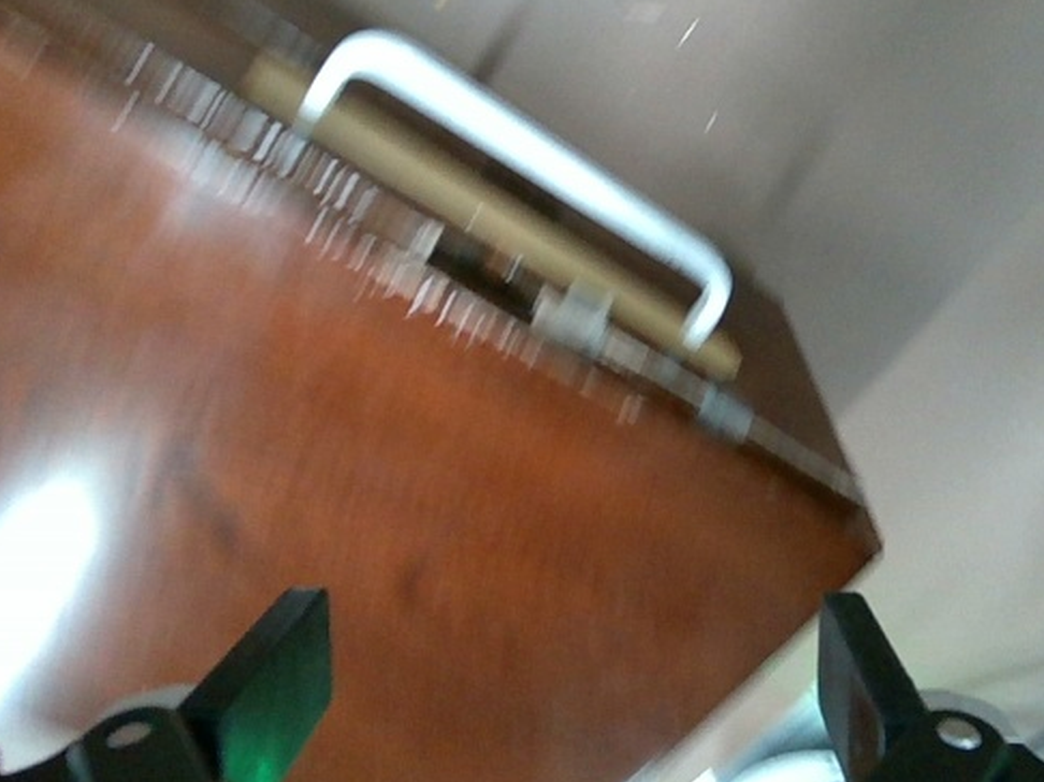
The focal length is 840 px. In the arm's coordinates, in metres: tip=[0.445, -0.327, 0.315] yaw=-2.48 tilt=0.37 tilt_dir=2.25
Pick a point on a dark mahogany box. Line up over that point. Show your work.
Dark mahogany box: at (261, 484)
Where the gripper would land: (594, 318)
Error right in the picture ≈ -0.113 m
Error up in the picture ≈ -0.049 m
Picture right, in the arm's axes = (cos(yaw), sin(yaw)) = (cos(-2.48), sin(-2.48)) = (-0.789, -0.614)
Picture up, in the arm's axes = (-sin(yaw), cos(yaw)) = (0.614, -0.789)
Move = error right × picture right + error up × picture up = -0.113 × (-0.789, -0.614) + (-0.049) × (0.614, -0.789) = (0.059, 0.108) m
Goal = tip + move = (0.445, -0.327) + (0.059, 0.108) = (0.504, -0.219) m
Length of the move = √(0.059² + 0.108²) = 0.123 m
Lined up to begin with (within 0.02 m)? 0.123 ≥ 0.02, so no
